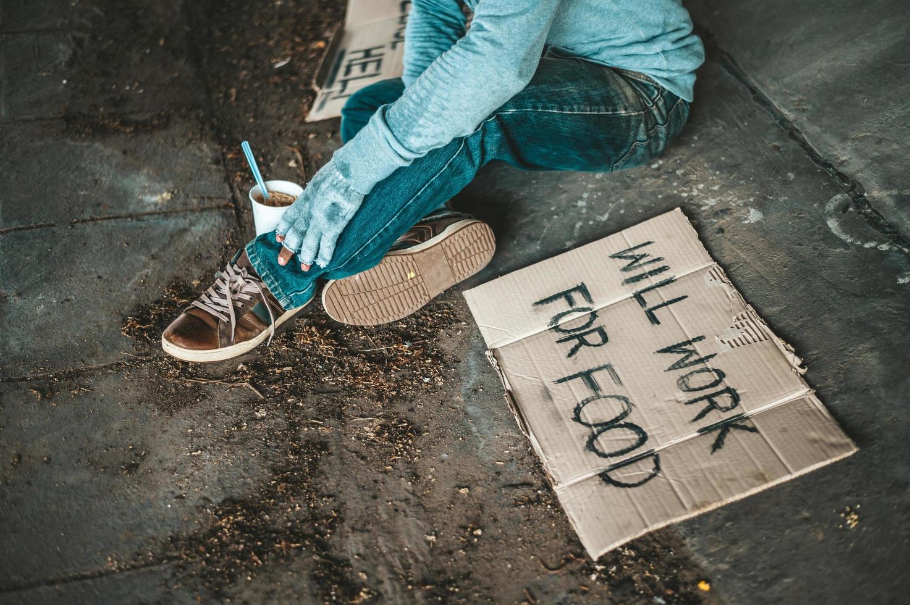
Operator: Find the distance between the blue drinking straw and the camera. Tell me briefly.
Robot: 4.3 ft or so.
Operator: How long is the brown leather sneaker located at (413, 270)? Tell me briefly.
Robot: 0.9 ft end to end.
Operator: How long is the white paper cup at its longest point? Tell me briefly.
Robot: That's around 0.3 ft.
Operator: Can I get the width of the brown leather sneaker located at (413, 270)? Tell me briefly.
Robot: About 0.3 ft across.
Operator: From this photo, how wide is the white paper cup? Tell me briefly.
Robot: Somewhere near 0.2 ft.
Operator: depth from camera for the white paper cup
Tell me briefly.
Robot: Close to 4.4 ft.
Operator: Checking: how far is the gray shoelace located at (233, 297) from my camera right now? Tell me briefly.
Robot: About 4.4 ft from the camera.
